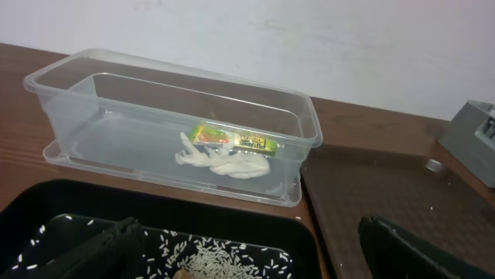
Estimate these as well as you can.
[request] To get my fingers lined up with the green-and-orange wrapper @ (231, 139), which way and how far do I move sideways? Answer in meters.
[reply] Left by 0.019 meters
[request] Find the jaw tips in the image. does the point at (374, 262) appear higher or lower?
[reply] Lower
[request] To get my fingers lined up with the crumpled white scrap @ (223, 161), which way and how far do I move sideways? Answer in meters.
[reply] Left by 0.031 meters
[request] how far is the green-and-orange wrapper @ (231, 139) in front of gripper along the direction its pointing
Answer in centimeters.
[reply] 17.1 centimeters
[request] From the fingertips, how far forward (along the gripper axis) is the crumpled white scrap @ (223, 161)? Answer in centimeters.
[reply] 18.2 centimeters
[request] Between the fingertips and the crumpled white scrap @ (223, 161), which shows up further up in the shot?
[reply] The crumpled white scrap @ (223, 161)
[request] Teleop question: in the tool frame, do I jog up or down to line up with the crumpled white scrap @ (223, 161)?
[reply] Down
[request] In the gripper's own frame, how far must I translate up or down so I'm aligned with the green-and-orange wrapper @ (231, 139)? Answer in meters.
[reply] Down by 0.046 meters
